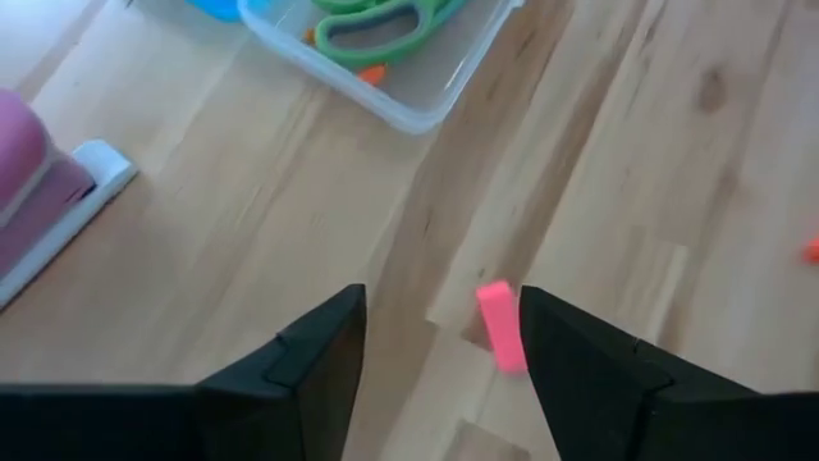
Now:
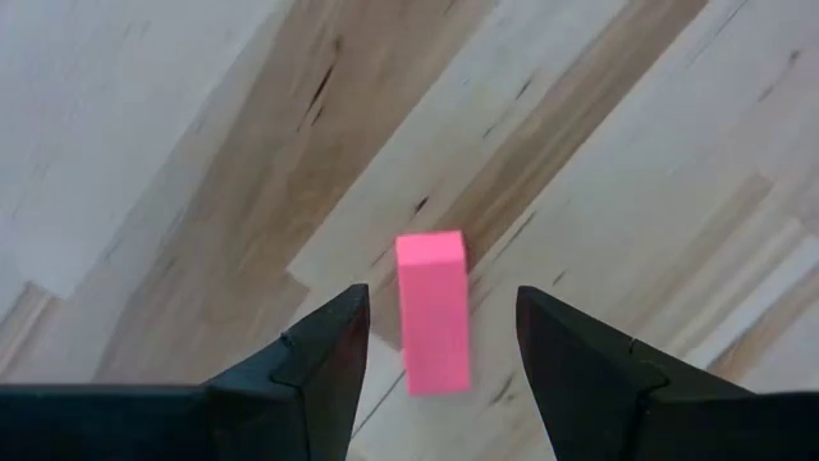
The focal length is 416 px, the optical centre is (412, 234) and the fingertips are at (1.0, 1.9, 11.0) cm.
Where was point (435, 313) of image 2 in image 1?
[504, 322]
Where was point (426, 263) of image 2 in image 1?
[493, 297]
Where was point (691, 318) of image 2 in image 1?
[634, 315]
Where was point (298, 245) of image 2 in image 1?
[430, 301]
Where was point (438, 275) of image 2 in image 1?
[500, 303]
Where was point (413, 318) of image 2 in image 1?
[494, 327]
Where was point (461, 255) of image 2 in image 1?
[509, 290]
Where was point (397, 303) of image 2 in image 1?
[484, 322]
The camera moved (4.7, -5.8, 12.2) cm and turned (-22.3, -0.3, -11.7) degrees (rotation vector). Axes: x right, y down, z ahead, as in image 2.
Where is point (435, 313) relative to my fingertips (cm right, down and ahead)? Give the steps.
Same point in image 1: (504, 322)
Lens distortion: small
With the camera's turn undone = (504, 322) rotated by (22.3, 0.3, 11.7) degrees = (502, 176)
Parallax in y = 176 − 313 = -137 px
Pixels from centre = 176 − 234 = -58 px
Depth = (focal length × move down − pixels from centre × move ahead) / parallax = (416 × (-5.8) − (-58) × 12.2) / (-137) = (-2412.8 − (-707.6)) / (-137) = -1705.2 / (-137) = 12.4 cm
Right of the camera = (x − centre x) × depth / focal length = (435 − 412) × 12.4 / 416 = 0.7 cm
Down from the camera = (y − centre y) × depth / focal length = (313 − 234) × 12.4 / 416 = 2.4 cm
From the fingertips = (right, down, depth) − fingertips = (0.7, 2.4, 12.4) − (1.0, 1.9, 11.0) = (-0.3, 0.5, 1.4) cm
Is that point where the fingertips would close? maybe
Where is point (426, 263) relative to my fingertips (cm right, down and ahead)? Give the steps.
Same point in image 1: (493, 297)
Lens distortion: small
With the camera's turn undone = (493, 297) rotated by (22.3, 0.3, 11.7) degrees = (498, 150)
Parallax in y = 150 − 263 = -113 px
Pixels from centre = 150 − 234 = -84 px
Depth = (focal length × move down − pixels from centre × move ahead) / parallax = (416 × (-5.8) − (-84) × 12.2) / (-113) = (-2412.8 − (-1024.8)) / (-113) = -1388 / (-113) = 12.3 cm
Right of the camera = (x − centre x) × depth / focal length = (426 − 412) × 12.3 / 416 = 0.4 cm
Down from the camera = (y − centre y) × depth / focal length = (263 − 234) × 12.3 / 416 = 0.9 cm
From the fingertips = (right, down, depth) − fingertips = (0.4, 0.9, 12.3) − (1.0, 1.9, 11.0) = (-0.6, -1.0, 1.3) cm
Is that point where the fingertips would close? no
